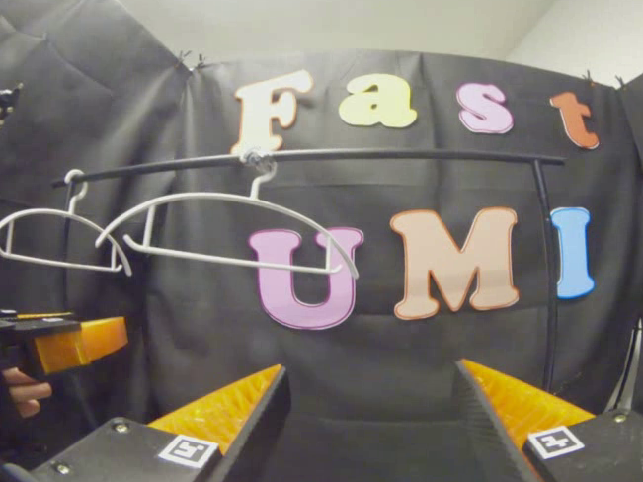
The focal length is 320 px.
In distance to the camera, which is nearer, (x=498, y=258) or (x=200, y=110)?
(x=498, y=258)

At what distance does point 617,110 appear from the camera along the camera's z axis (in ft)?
2.593

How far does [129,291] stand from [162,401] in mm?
391

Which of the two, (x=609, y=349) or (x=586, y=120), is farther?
(x=586, y=120)

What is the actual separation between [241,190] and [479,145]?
2.374ft

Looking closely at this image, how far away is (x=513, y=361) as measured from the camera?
683 mm

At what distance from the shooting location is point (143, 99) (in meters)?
0.748

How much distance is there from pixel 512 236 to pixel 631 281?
53.6 cm

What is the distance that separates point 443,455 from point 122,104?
140.9 cm

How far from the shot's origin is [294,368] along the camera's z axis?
753 mm

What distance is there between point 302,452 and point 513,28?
3.106 meters

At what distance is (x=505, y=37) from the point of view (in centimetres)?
167.6

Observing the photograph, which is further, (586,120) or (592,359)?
(586,120)

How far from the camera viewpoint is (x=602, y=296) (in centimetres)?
67.2

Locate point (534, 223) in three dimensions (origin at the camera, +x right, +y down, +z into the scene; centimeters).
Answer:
(60.1, -5.5, 74.8)

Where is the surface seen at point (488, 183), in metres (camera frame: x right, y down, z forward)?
(0.468, -0.188, 0.790)

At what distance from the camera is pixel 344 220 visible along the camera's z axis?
812 mm

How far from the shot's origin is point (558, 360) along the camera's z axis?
66.2 centimetres

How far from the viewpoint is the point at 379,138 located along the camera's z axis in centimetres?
86.1

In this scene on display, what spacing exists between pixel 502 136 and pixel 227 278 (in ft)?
3.117

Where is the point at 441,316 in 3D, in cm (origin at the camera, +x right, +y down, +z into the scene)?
(29.9, 22.0, 73.9)
